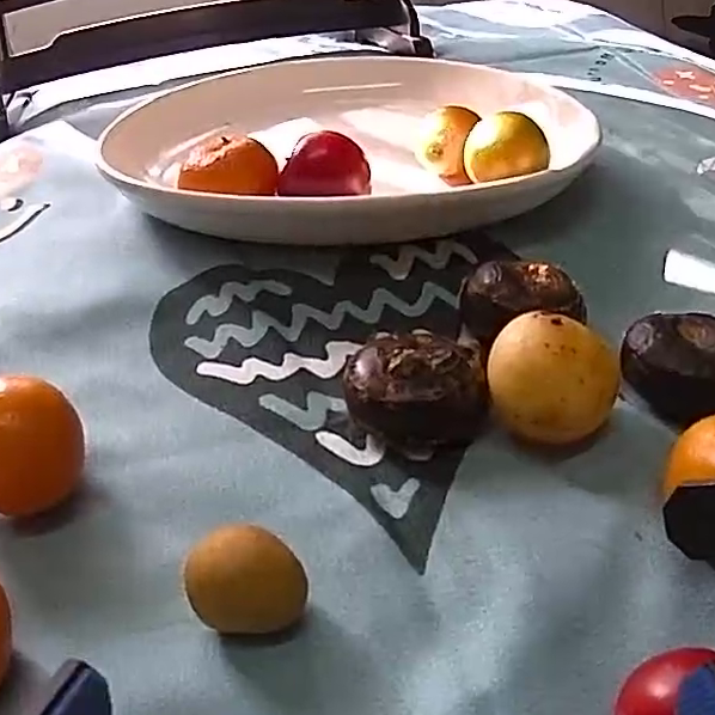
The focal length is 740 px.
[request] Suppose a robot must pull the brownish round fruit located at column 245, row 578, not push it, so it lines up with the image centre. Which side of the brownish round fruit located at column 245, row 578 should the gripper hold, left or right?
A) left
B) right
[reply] B
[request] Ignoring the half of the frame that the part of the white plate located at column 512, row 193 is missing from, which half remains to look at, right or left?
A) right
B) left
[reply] A
